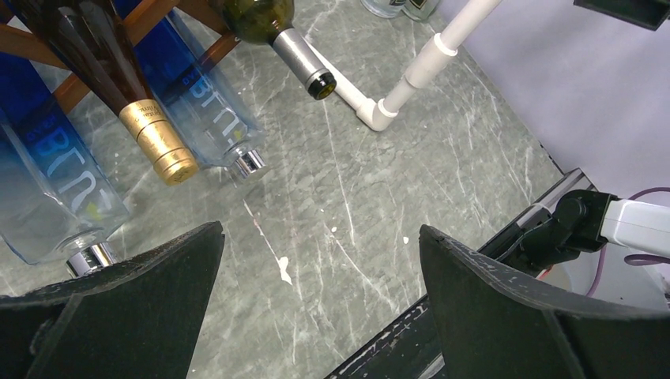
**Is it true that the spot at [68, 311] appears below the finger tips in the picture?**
Yes.

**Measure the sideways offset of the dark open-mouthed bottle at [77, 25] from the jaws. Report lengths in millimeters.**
Seen from the wrist camera, the dark open-mouthed bottle at [77, 25] is offset from the fingertips by 186 millimeters left.

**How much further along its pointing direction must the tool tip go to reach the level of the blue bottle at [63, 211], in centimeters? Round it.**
The approach-axis offset between the TCP and the blue bottle at [63, 211] is 6 centimeters.

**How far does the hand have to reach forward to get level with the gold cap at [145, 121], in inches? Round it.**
The approach depth from the fingertips to the gold cap at [145, 121] is about 5 inches.

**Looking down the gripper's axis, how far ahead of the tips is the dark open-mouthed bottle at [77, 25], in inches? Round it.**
Measured along the approach axis, the fingertips are short of the dark open-mouthed bottle at [77, 25] by 7 inches.

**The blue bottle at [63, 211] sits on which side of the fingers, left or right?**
The lateral correction needed for the blue bottle at [63, 211] is to the left.

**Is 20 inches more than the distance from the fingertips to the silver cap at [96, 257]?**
yes

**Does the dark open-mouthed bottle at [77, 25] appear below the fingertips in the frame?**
No.

